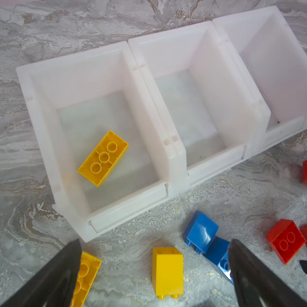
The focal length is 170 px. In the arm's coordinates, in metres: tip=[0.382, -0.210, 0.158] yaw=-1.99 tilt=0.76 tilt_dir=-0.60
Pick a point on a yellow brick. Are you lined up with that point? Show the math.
Yellow brick: at (103, 159)
Spot straight below the gripper: (134, 222)
Offset right in the picture ≈ -0.044 m
Offset up in the picture ≈ 0.074 m
Picture right, in the arm's axes = (cos(yaw), sin(yaw)) = (cos(-1.99), sin(-1.99)) = (-0.407, -0.913)
Picture up, in the arm's axes = (-sin(yaw), cos(yaw)) = (0.913, -0.407)
Move = offset right × picture right + offset up × picture up = -0.044 × (-0.407, -0.913) + 0.074 × (0.913, -0.407) = (0.085, 0.010) m
New position = tip + move = (0.382, -0.210) + (0.085, 0.010) = (0.467, -0.200) m
Length of the move = √(0.085² + 0.010²) = 0.086 m
Lined up (within 0.02 m)? 0.086 ≥ 0.02, so no
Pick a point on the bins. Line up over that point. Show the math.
Bins: at (70, 56)
Spot straight below the gripper: (134, 222)
Offset right in the picture ≈ -0.080 m
Offset up in the picture ≈ 0.165 m
Picture right, in the arm's axes = (cos(yaw), sin(yaw)) = (cos(-1.99), sin(-1.99)) = (-0.407, -0.913)
Picture up, in the arm's axes = (-sin(yaw), cos(yaw)) = (0.913, -0.407)
Move = offset right × picture right + offset up × picture up = -0.080 × (-0.407, -0.913) + 0.165 × (0.913, -0.407) = (0.183, 0.006) m
New position = tip + move = (0.382, -0.210) + (0.183, 0.006) = (0.565, -0.204) m
Length of the move = √(0.183² + 0.006²) = 0.183 m
Lined up before moving (within 0.02 m)? 0.183 ≥ 0.02, so no
